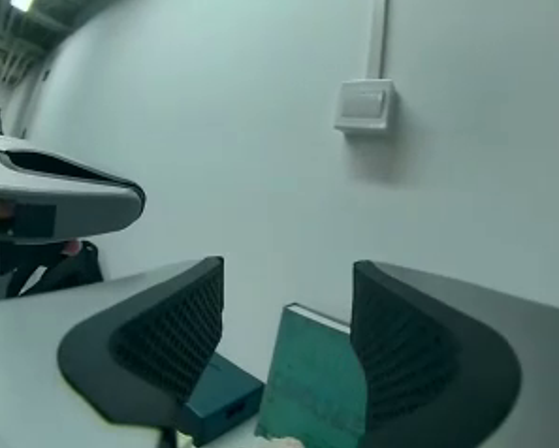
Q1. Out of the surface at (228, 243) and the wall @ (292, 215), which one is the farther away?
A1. The surface at (228, 243) lies farther out.

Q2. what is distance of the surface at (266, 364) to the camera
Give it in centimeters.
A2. Close to 53.4 cm.

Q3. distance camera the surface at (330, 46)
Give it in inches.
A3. About 18.3 in from the camera.

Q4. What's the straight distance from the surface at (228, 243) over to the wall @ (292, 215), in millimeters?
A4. Best guess: 160 mm.

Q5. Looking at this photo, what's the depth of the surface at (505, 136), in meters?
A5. Roughly 0.315 m.

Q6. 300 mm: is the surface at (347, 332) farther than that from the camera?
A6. Yes.

